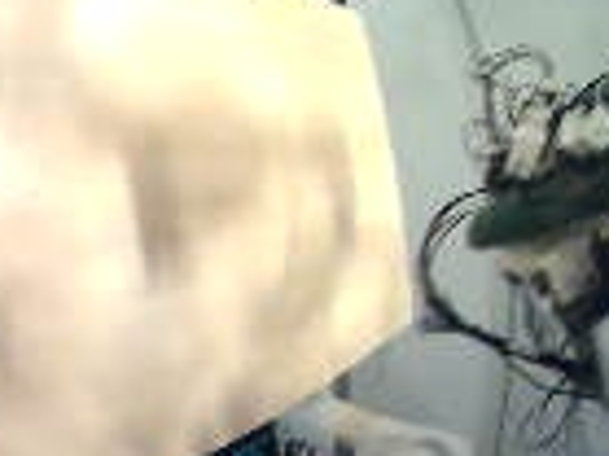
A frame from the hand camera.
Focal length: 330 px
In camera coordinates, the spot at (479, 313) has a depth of 114.3 centimeters.
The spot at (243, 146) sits 46.9 centimeters from the camera.
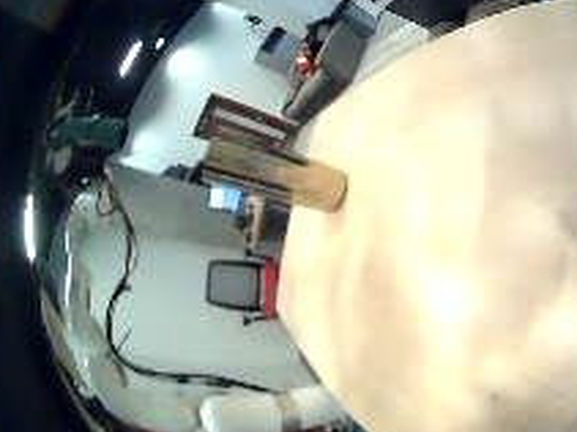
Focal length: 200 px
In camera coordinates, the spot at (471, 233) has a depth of 15.2 centimeters.
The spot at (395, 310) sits 24.0 centimeters from the camera.
